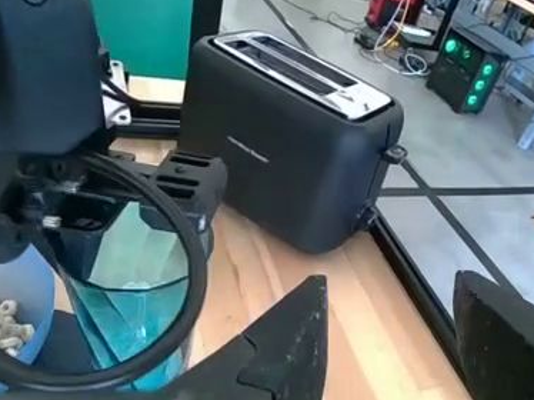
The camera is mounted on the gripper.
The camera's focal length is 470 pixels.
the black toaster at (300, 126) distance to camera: 45.8 cm
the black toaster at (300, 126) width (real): 23.8 cm
